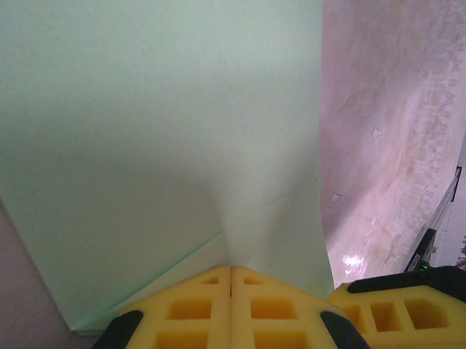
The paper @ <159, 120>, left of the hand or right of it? Left.
